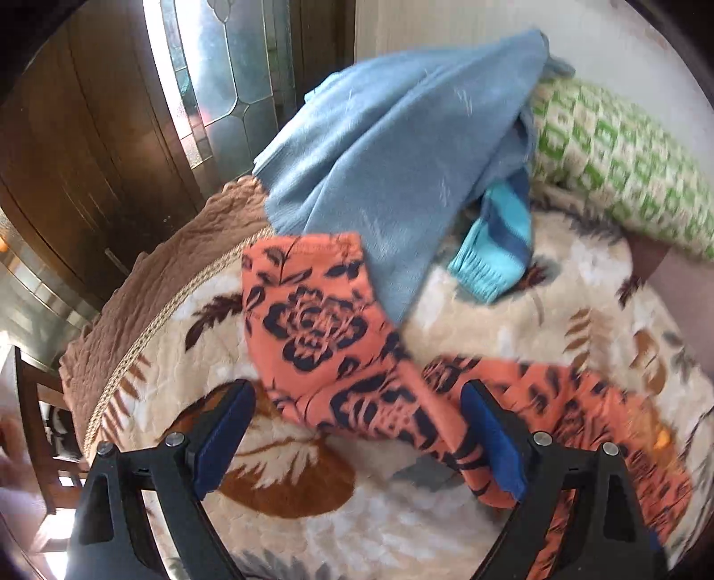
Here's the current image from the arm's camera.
[INFO] camera depth of pixel <485, 294>: 24.9cm.
[INFO] lens-to-pixel <374, 160> distance: 25.1cm.
[INFO] farther item, pixel <426, 456> vs pixel <176, 256>: Pixel <176, 256>.
[INFO] camera-to-pixel <361, 104> distance: 25.8cm.
[INFO] measured depth of pixel <239, 300>: 22.9cm.
